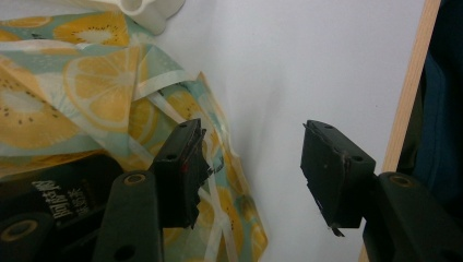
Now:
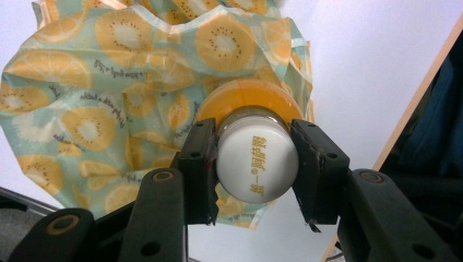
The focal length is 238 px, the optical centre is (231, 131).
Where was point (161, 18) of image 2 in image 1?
out of view
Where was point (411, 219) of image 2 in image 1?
on the gripper
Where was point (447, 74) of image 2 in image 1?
[437, 79]
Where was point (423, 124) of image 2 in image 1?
[426, 152]
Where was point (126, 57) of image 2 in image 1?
out of view
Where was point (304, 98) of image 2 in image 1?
hidden
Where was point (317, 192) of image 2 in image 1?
on the gripper
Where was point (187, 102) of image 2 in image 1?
hidden
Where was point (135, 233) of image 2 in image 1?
on the gripper
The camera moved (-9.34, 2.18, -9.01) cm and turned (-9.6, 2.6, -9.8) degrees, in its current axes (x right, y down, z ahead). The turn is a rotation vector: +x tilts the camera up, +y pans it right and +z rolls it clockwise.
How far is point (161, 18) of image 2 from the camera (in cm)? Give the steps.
In image 1: out of view, so can't triangulate
Depth ≈ 19.1 cm
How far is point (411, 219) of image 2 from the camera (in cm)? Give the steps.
In image 1: it moves with the camera, so can't triangulate
Depth ≈ 5.5 cm
